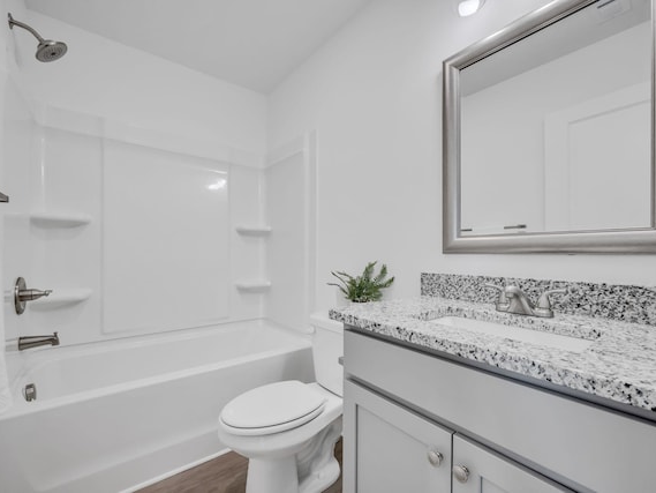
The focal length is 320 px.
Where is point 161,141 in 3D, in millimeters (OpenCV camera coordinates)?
(-1195, -755, 2244)

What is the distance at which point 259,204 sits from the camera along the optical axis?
278cm

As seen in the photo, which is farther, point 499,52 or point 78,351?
point 78,351

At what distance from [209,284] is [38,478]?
141cm

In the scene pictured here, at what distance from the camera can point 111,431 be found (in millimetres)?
1358

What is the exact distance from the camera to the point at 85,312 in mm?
1963

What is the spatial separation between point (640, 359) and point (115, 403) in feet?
5.73

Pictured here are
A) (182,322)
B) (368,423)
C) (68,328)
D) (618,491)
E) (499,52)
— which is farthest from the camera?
(182,322)

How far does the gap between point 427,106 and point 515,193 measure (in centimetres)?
58

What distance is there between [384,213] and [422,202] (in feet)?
0.81

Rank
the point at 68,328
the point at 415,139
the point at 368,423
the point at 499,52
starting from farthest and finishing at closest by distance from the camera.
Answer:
the point at 68,328
the point at 415,139
the point at 499,52
the point at 368,423

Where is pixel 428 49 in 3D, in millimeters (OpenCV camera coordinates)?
(457, -902, 1462)

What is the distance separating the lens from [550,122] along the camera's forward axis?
42.2 inches

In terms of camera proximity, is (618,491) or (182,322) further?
(182,322)

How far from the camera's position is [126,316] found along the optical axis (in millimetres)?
2099

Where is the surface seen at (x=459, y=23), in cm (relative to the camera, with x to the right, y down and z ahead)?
(55, -93, 134)

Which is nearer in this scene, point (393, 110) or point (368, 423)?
point (368, 423)

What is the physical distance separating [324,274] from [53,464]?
5.07 ft

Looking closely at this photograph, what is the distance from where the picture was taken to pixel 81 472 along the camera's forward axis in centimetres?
129

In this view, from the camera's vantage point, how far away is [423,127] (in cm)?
148

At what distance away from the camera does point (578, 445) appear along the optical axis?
52 centimetres

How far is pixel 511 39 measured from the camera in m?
1.16

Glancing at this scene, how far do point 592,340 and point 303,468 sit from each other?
1.28 meters
